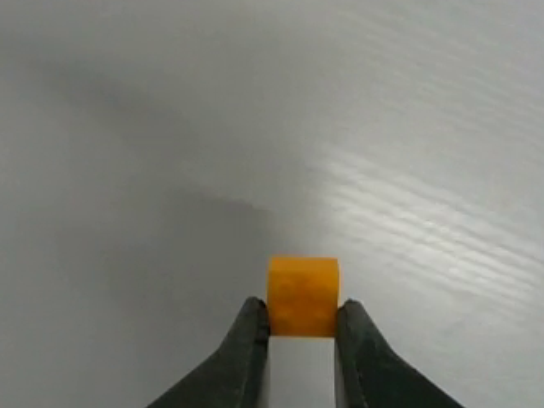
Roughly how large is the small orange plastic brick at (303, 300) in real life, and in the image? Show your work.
Physical span ≈ 1.7 cm
Edge pixels: (303, 258), (303, 336)
Apparent span = 336 - 258 = 78 px
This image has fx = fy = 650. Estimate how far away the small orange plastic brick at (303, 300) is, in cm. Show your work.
Distance = focal length * physical span / apparent span = 650 * 1.7 / 78 = 14.2 cm
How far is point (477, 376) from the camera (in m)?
0.206
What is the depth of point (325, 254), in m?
0.199
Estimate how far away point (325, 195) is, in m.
0.197
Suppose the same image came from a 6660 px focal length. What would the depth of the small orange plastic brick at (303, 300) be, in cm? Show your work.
Distance = focal length * physical span / apparent span = 6660 * 1.7 / 78 = 145.2 cm
